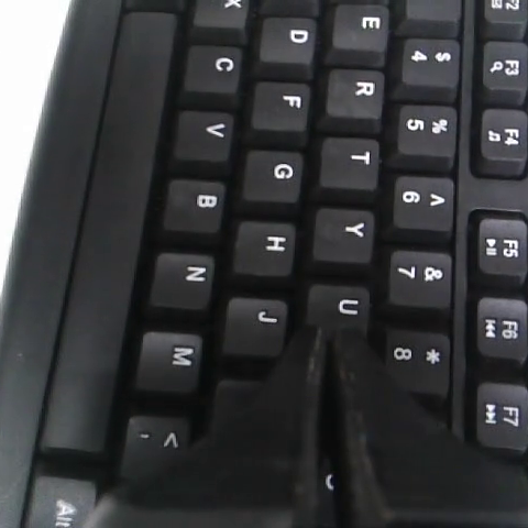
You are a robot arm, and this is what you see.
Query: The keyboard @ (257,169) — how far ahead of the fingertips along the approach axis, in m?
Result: 0.035 meters
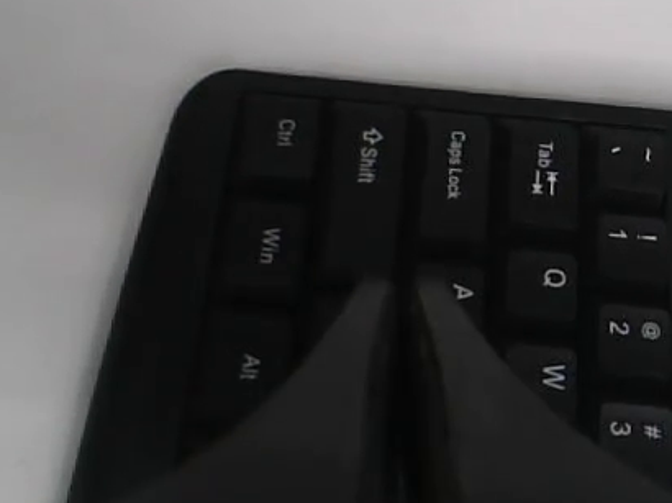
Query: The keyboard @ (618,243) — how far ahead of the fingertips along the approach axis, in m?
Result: 0.050 meters
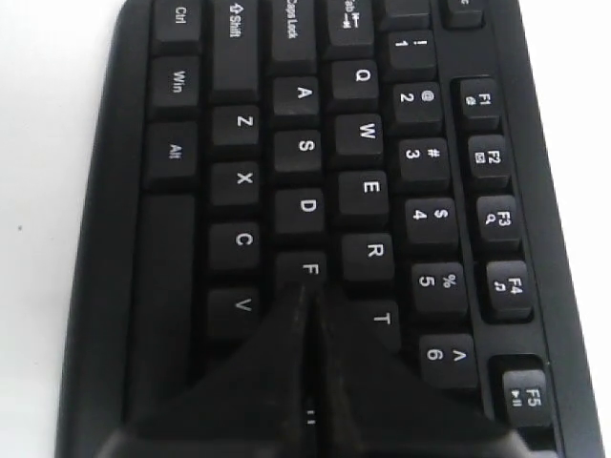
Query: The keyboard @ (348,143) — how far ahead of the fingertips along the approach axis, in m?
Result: 0.041 meters
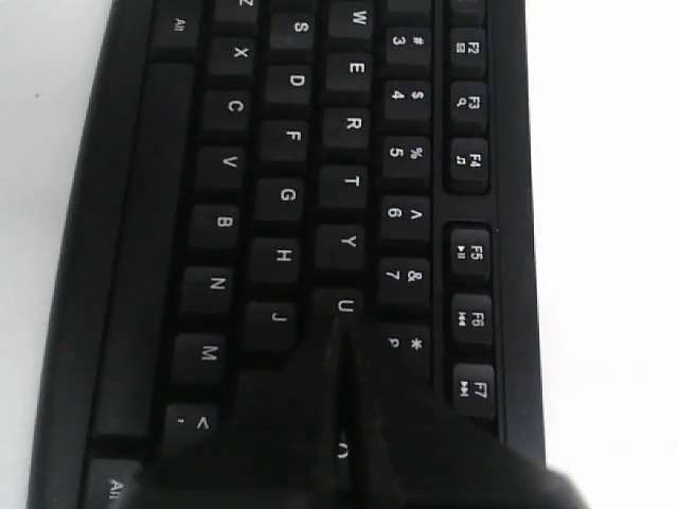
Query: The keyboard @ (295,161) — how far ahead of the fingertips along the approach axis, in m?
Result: 0.058 meters
